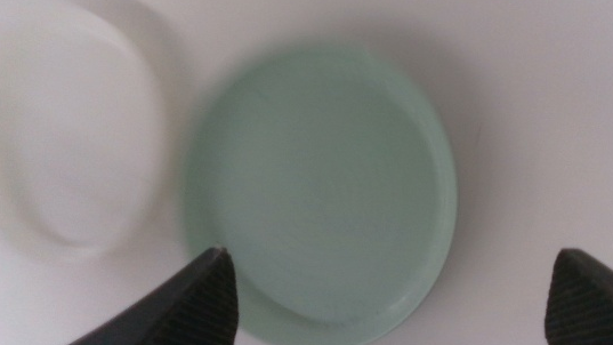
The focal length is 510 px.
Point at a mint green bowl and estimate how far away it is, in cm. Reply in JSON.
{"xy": [321, 182], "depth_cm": 32.4}
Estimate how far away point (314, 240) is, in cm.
32.4
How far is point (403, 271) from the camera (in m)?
0.307
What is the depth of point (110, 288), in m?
0.374
